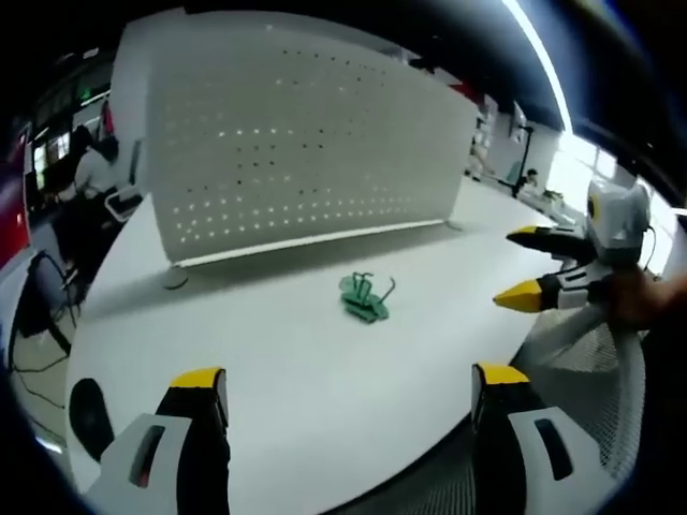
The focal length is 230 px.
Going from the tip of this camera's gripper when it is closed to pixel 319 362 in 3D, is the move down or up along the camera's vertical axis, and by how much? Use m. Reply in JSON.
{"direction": "down", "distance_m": 0.056}

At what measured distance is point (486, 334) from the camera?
281 millimetres

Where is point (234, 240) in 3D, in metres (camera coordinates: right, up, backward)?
(-0.187, 0.036, -0.347)

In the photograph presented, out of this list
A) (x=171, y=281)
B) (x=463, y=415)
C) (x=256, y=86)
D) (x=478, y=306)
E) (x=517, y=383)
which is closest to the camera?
(x=517, y=383)

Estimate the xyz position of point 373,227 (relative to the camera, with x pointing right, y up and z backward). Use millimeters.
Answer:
(57, 76, -501)

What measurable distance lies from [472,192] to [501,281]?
989 mm

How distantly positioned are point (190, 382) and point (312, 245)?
359 millimetres

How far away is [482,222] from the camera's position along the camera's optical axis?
71.2 cm

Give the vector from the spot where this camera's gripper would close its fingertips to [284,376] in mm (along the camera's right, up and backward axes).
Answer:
(-61, -66, -83)

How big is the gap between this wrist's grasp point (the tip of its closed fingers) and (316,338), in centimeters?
13.9

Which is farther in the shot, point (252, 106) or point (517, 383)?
point (252, 106)

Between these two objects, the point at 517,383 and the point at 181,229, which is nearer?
the point at 517,383

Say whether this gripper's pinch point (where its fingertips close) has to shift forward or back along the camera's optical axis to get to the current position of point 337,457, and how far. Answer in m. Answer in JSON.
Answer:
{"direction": "forward", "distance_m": 0.019}

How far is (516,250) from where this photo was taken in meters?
0.56

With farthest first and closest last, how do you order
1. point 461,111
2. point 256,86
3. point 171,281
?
point 461,111
point 171,281
point 256,86

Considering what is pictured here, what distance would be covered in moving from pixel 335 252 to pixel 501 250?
0.47 m

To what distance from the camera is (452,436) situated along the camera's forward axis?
160 mm

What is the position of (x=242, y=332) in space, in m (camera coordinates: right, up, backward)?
(-0.125, -0.083, -0.242)

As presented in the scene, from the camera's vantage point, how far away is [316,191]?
0.38 m

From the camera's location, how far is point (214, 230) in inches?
12.47

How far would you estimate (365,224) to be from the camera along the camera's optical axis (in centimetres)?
47.9

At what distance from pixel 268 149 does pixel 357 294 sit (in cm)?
24.9

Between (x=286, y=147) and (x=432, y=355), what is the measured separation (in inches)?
13.88

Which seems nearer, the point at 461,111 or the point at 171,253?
the point at 171,253

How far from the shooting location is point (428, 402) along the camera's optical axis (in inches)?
7.66

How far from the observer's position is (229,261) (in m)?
0.35

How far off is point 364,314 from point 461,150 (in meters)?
0.52
